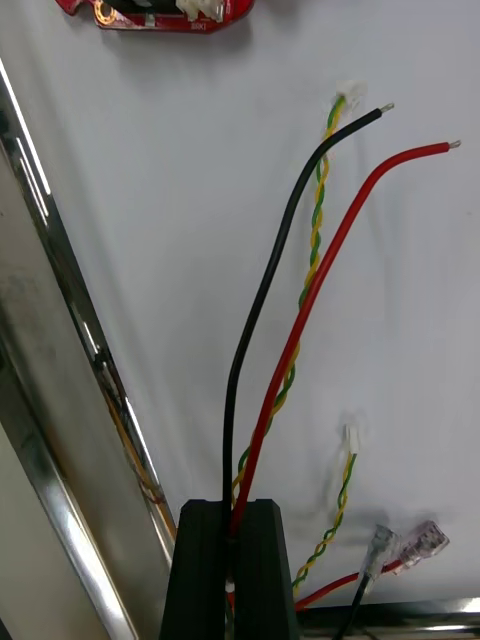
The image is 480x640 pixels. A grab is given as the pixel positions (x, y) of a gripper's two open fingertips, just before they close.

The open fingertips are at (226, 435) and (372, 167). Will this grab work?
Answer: No

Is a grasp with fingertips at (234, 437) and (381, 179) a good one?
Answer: No

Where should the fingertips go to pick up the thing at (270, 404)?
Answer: [[255, 285], [346, 323]]

